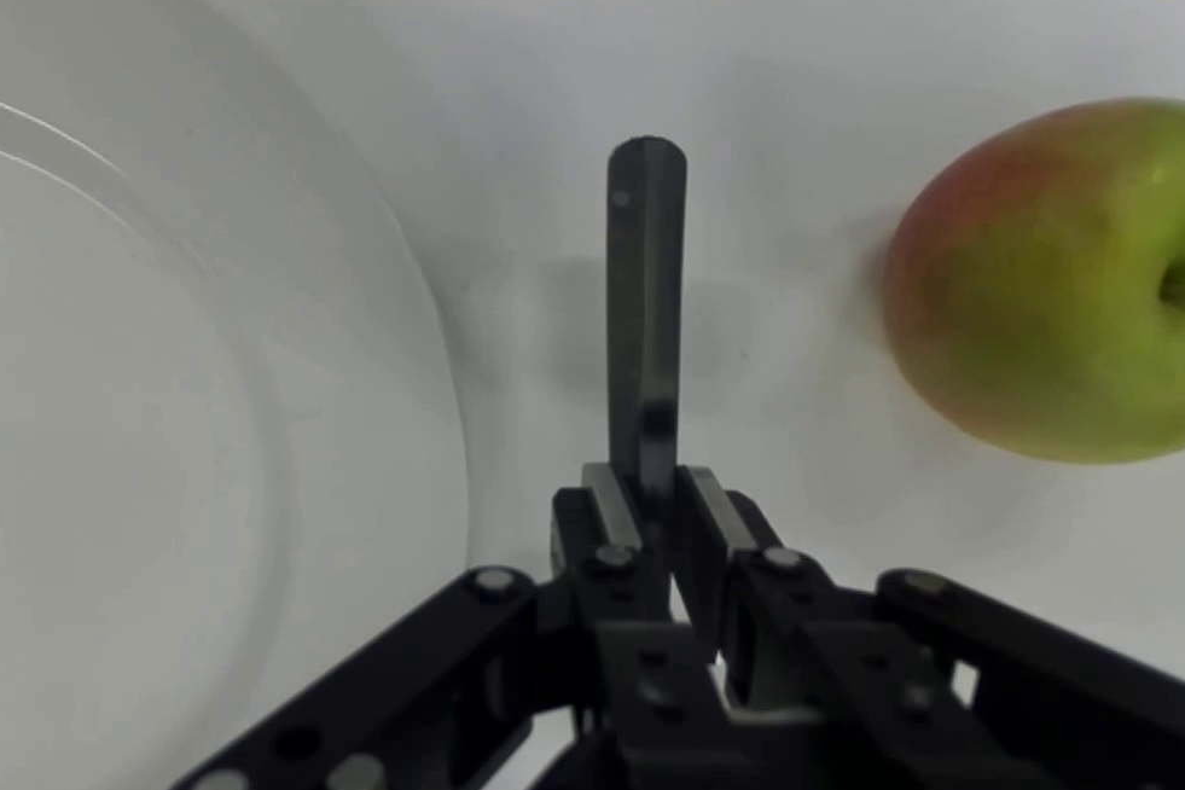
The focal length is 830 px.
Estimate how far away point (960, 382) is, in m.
0.16
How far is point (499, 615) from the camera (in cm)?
11.2
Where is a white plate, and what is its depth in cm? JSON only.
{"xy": [372, 384], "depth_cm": 17.8}
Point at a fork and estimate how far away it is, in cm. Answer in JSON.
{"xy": [648, 276], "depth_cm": 15.9}
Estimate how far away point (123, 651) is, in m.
0.19
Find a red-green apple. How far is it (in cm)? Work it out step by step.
Location: (1068, 289)
Edges: (1077, 106), (1077, 463)
Size in the image = 463 - 106 = 357 px
Actual size: about 6.5 cm
Depth = focal length * actual size / size in the image = 830 * 6.5 / 357 = 15.1 cm
